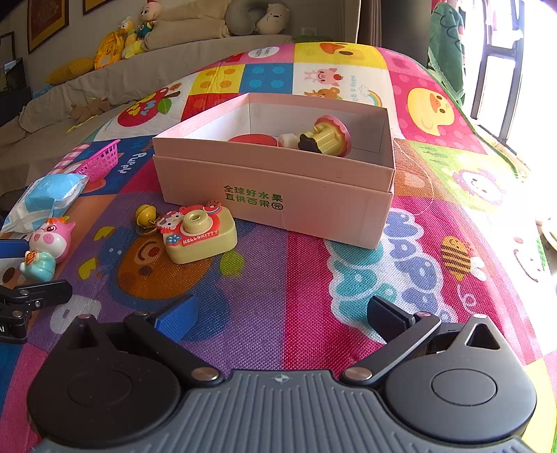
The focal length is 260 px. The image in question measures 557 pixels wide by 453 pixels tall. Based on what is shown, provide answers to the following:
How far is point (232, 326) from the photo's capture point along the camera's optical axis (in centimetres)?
14.3

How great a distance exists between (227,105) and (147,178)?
13.1cm

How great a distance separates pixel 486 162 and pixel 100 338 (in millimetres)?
543

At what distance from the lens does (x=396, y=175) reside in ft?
0.925

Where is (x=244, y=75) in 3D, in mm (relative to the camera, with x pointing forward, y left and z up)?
(434, 71, 312)

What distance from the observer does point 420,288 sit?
16.1 centimetres

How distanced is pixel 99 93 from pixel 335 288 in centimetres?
168.7

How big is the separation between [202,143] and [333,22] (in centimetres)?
129.3

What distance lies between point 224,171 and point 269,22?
3.887 ft

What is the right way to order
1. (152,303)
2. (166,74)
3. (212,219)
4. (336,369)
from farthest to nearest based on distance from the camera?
(166,74) > (212,219) > (152,303) > (336,369)

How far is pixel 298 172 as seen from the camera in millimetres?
169

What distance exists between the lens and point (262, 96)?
0.324m

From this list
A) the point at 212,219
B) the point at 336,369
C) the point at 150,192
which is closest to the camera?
the point at 336,369

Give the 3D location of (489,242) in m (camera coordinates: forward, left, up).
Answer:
(0.198, -0.208, -0.007)

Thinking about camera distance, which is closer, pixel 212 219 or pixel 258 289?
pixel 258 289

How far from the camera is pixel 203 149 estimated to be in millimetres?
182

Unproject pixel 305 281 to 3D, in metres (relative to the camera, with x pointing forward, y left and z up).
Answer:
(0.168, -0.016, -0.030)

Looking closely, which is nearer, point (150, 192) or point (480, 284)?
point (480, 284)

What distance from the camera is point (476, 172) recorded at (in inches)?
12.69

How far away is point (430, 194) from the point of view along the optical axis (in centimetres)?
25.4

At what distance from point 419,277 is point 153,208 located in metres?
0.221

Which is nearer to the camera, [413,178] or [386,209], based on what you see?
[386,209]

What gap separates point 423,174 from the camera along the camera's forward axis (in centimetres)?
29.2
